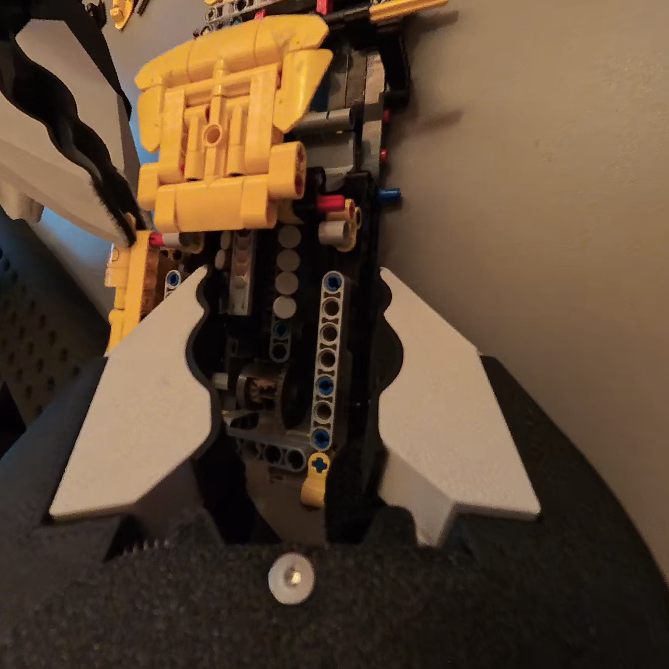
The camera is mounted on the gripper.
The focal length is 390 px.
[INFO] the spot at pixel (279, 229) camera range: 130 mm
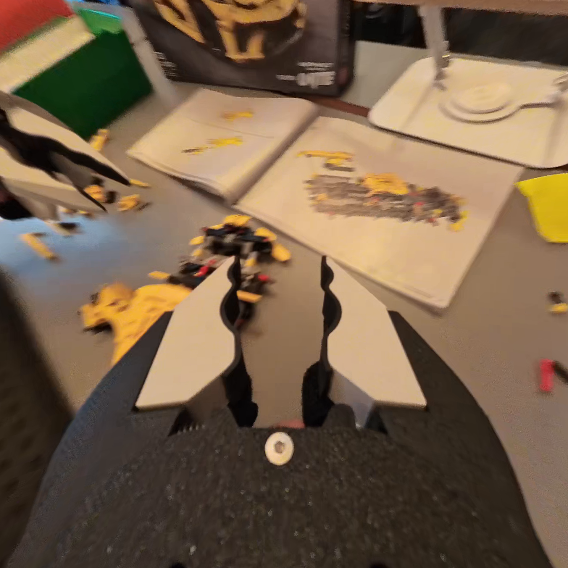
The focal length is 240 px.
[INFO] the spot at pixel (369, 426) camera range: 66 mm
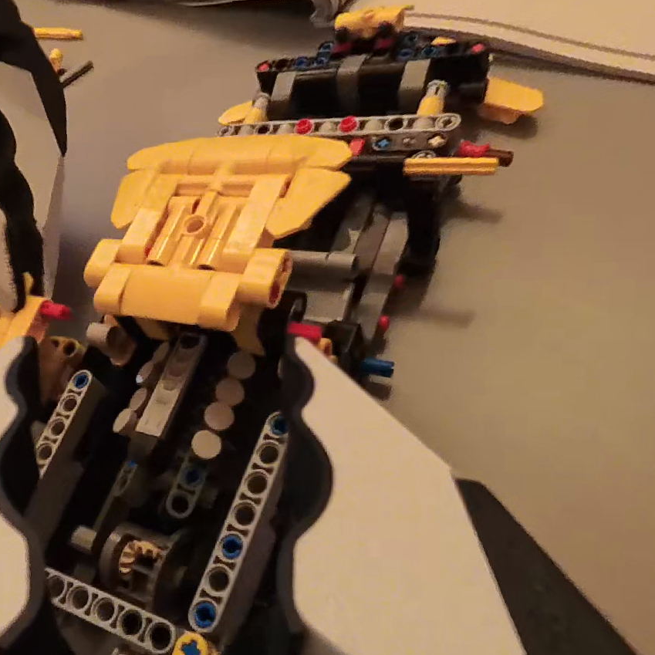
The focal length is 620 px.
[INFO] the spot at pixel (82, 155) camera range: 306 mm
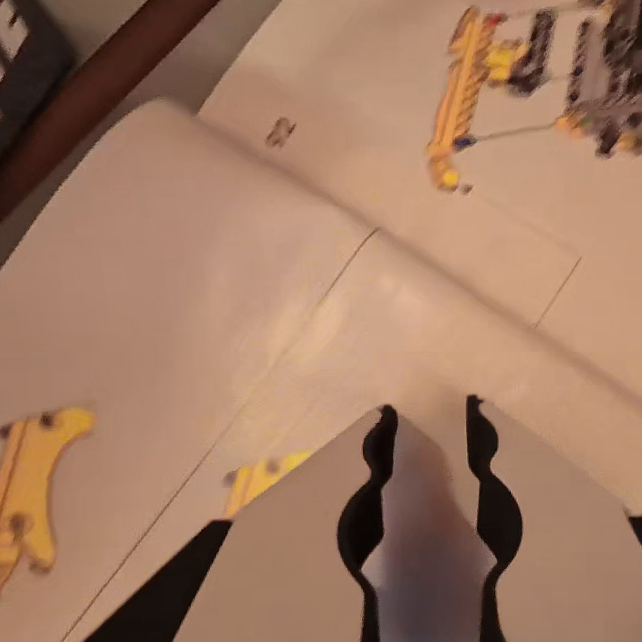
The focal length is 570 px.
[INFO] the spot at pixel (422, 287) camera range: 163 mm
